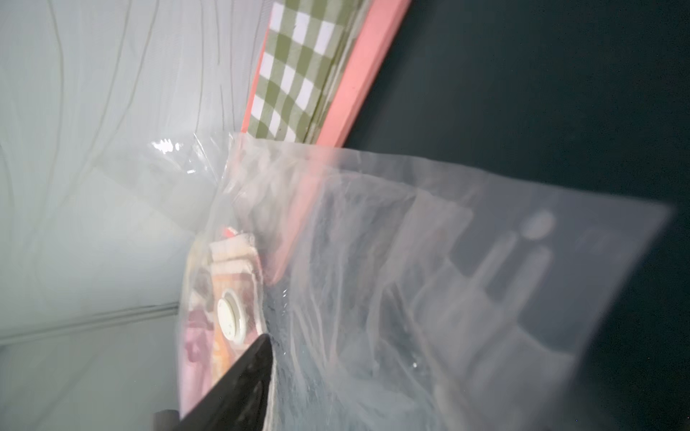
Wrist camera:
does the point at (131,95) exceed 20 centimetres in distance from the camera yep
